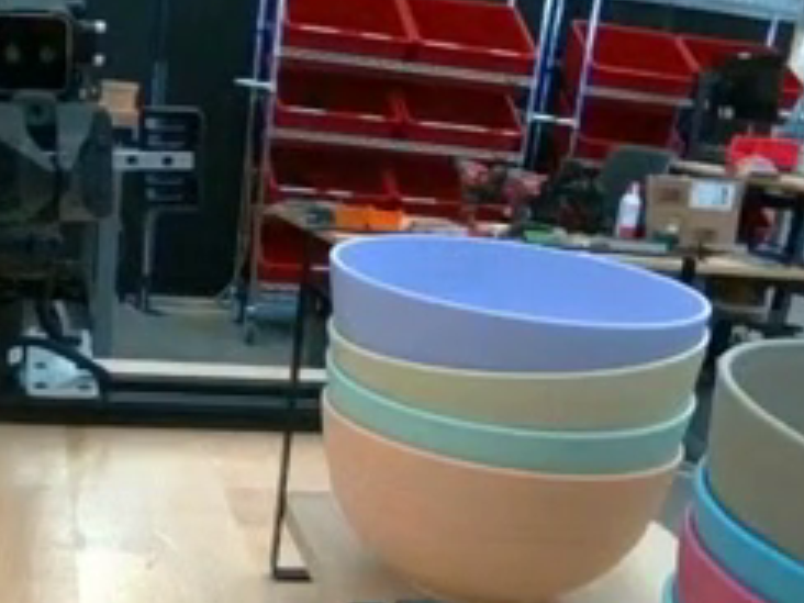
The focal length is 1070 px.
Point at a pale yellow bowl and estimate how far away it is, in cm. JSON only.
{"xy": [611, 400], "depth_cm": 36.8}
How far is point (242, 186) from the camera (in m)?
4.78
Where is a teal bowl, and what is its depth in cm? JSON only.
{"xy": [558, 453], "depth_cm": 37.0}
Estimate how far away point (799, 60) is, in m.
5.08
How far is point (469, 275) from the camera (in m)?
0.47
